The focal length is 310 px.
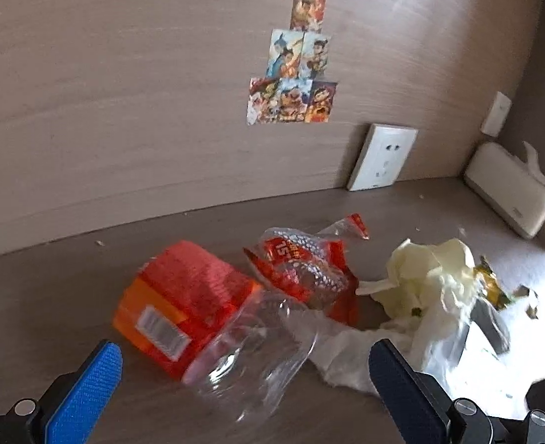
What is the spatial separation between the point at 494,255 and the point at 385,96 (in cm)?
24.8

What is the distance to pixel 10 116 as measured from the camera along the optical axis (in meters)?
0.132

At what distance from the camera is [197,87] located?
0.195m

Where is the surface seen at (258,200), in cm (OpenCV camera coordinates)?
(-1.3, -2.1, 29.6)

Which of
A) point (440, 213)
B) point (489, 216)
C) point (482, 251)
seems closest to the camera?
point (482, 251)

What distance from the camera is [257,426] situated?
0.460 feet

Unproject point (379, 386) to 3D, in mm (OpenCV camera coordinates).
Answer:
(40, 57, 94)

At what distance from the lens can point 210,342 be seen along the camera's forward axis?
0.135m

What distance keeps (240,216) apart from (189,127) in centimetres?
9.3

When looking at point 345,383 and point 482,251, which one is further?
point 482,251

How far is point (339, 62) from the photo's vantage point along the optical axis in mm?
232

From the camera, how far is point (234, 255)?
0.235m

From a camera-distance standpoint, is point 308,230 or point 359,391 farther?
point 308,230

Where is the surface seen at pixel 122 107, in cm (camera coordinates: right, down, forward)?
(-9.6, -7.9, 17.6)

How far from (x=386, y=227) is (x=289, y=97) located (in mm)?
165

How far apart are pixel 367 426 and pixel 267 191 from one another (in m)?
0.220

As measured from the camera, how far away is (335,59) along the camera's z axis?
9.02 inches

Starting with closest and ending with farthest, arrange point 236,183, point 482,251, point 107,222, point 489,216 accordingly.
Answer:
point 107,222
point 236,183
point 482,251
point 489,216

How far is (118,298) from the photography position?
18.3 cm

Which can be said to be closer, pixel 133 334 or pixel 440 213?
pixel 133 334

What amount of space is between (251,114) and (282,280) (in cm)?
13.3

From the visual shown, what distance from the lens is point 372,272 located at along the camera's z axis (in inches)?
9.94

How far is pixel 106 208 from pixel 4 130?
106 mm
